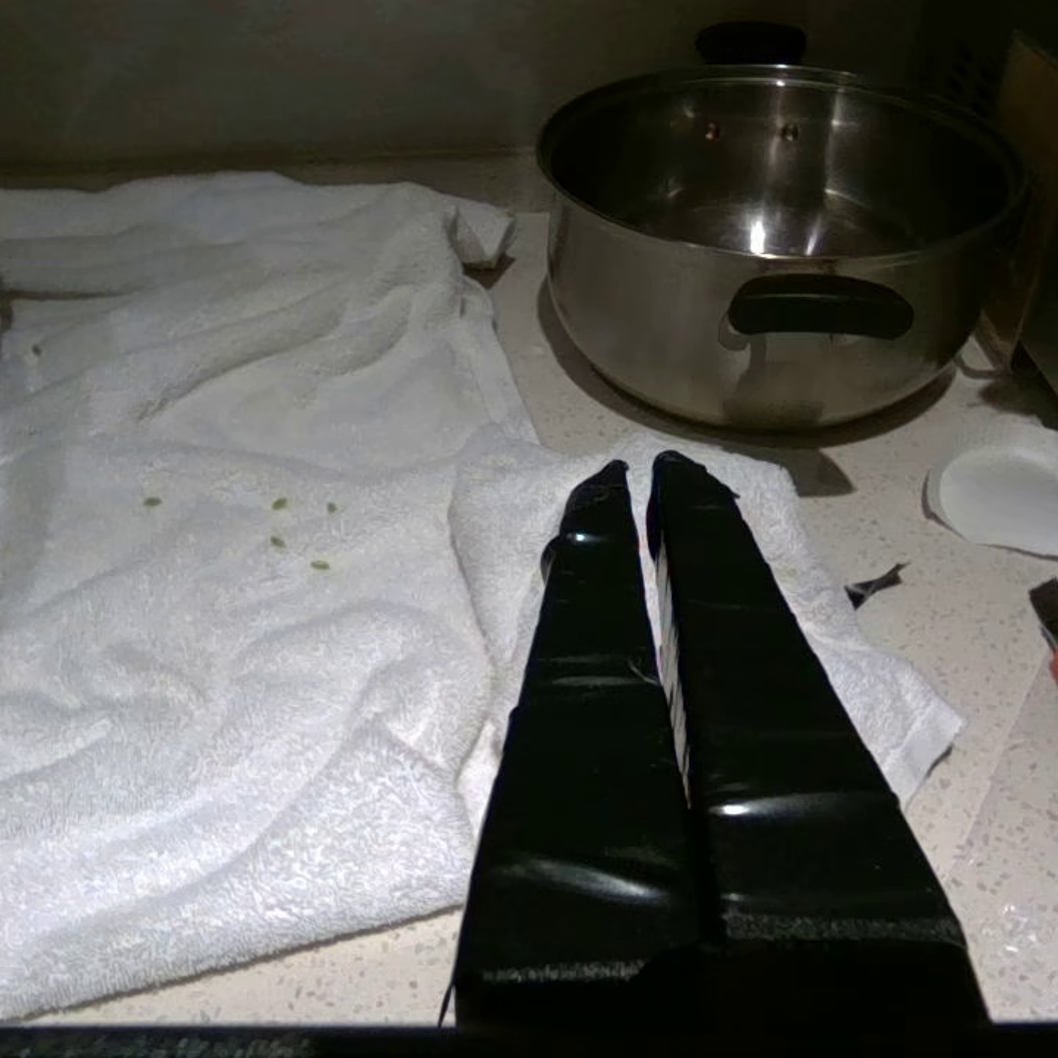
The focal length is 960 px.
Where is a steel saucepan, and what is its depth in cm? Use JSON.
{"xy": [782, 222], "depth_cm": 59.8}
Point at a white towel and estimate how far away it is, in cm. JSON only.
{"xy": [224, 588], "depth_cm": 42.0}
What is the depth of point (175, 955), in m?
0.303
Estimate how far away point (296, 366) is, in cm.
53.8
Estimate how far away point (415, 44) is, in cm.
65.1
